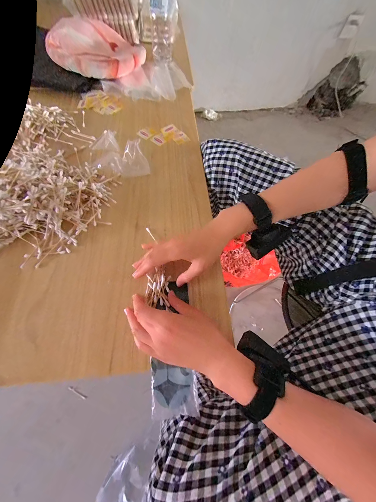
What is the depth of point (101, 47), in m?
0.592
